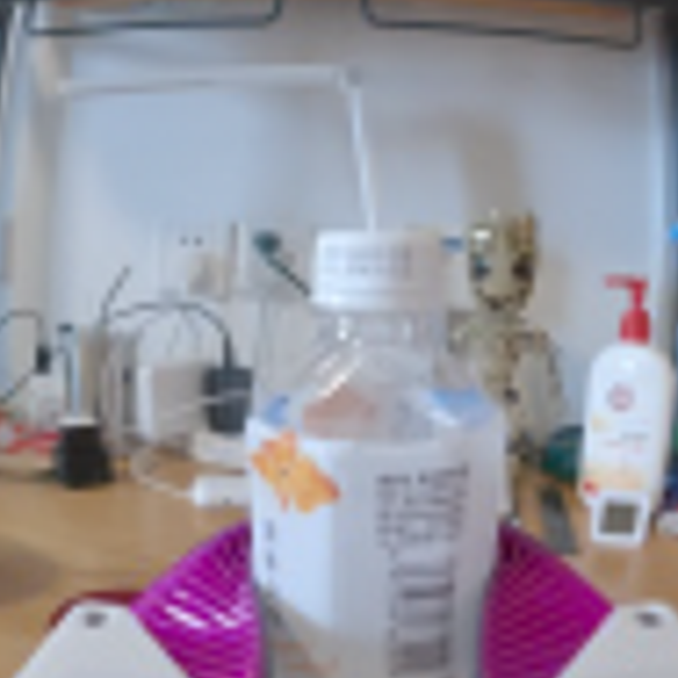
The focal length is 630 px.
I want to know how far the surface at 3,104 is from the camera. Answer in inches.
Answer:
~26.5 inches
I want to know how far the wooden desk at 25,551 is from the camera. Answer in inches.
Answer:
~14.5 inches
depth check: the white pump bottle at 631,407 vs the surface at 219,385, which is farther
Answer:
the surface at 219,385
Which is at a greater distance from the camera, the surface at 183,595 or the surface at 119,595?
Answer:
the surface at 119,595
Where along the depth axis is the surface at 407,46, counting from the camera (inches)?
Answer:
~25.7 inches
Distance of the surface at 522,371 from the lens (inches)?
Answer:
~22.1 inches
